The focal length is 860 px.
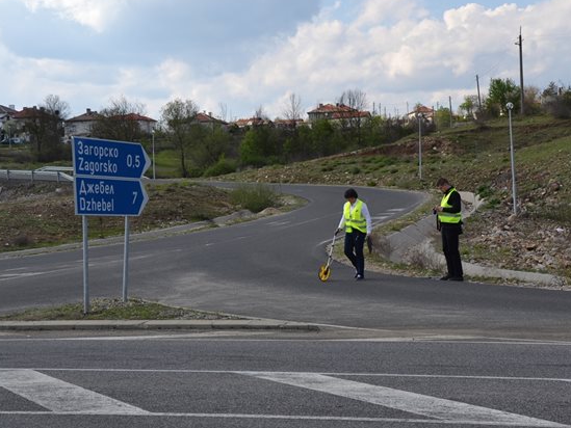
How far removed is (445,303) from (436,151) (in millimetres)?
67174

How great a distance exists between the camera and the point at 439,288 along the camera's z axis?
15457 mm

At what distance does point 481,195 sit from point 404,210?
397cm

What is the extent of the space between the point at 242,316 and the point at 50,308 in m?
3.33

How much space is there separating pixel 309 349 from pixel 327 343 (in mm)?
594

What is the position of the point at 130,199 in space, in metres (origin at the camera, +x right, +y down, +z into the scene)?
(-2.43, -0.22, 13.59)

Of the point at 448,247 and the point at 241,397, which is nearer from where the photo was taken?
the point at 241,397

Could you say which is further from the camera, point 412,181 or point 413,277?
point 412,181

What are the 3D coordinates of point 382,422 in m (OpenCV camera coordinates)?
(0.70, 1.51, 6.23)

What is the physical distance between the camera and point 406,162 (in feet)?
248

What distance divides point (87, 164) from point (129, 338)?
2.98m

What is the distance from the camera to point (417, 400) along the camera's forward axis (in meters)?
6.88

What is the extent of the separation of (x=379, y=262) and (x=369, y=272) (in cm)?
191

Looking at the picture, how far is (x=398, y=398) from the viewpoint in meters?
6.98

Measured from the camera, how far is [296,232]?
3125 centimetres

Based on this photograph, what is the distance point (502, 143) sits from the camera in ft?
259

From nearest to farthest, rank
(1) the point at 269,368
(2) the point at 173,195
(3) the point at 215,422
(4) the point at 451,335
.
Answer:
(3) the point at 215,422
(1) the point at 269,368
(4) the point at 451,335
(2) the point at 173,195

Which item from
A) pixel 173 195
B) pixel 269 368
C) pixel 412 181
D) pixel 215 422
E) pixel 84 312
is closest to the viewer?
pixel 215 422

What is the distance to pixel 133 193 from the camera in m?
13.6

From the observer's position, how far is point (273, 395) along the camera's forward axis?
7257mm

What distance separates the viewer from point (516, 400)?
678 centimetres

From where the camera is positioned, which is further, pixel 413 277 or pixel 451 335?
pixel 413 277

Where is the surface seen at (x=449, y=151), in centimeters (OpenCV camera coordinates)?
(1494, -572, 7822)
